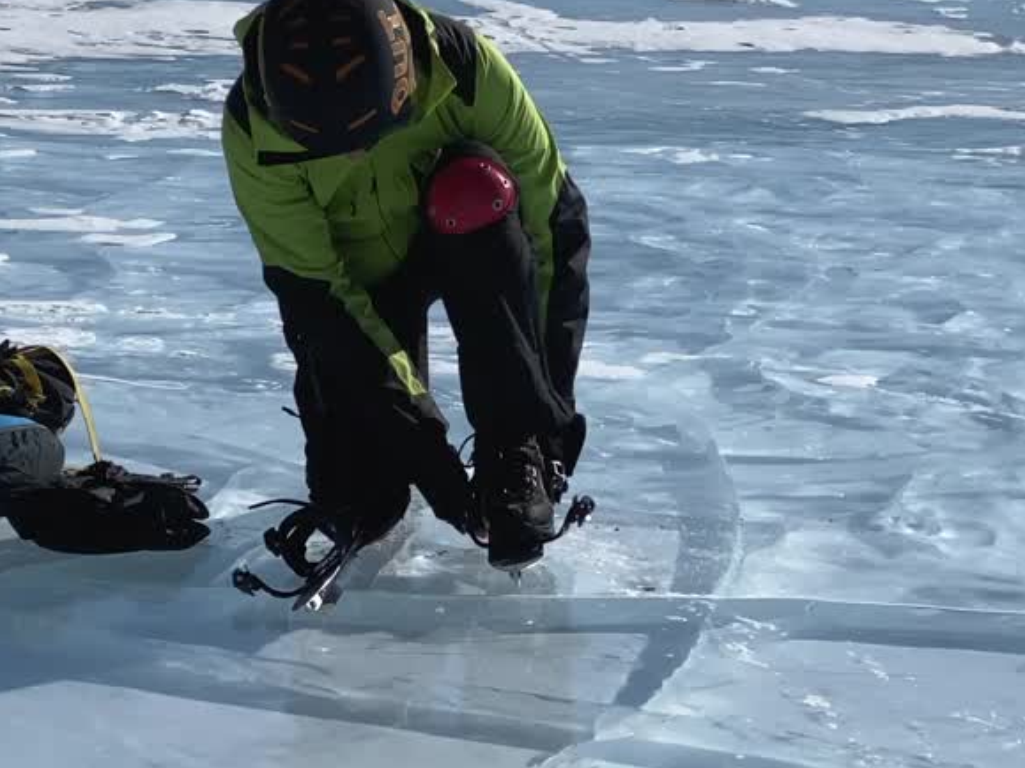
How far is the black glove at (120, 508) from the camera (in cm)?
379.5
